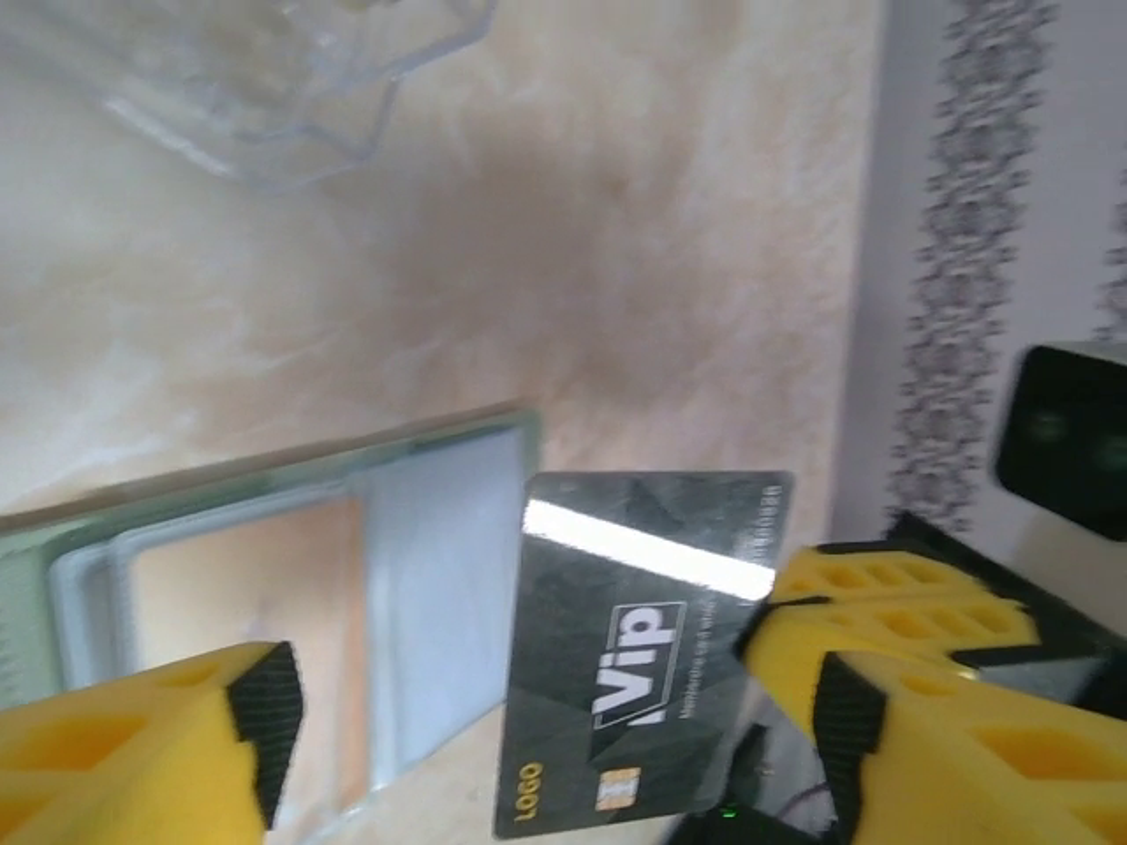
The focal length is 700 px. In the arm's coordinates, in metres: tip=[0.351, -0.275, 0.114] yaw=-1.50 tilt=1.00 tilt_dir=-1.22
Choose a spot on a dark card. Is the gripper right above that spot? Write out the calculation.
Dark card: pixel (647, 567)
Going straight down, the gripper lands at: (193, 537)
Error right in the picture ~ 0.041 m
Error up in the picture ~ 0.000 m
Picture right, in the arm's axes = (cos(yaw), sin(yaw)) = (cos(-1.50), sin(-1.50)) = (0.071, -0.997)
Picture up, in the arm's axes = (-sin(yaw), cos(yaw)) = (0.997, 0.071)
Move = error right * picture right + error up * picture up = 0.041 * (0.071, -0.997) + 0.000 * (0.997, 0.071) = (0.003, -0.041) m
Target = tip + move = (0.351, -0.275) + (0.003, -0.041) = (0.354, -0.316) m
Distance to move = sqrt(0.003**2 + (-0.041)**2) = 0.041 m
Lined up (within 0.02 m)? 0.041 >= 0.02, so no
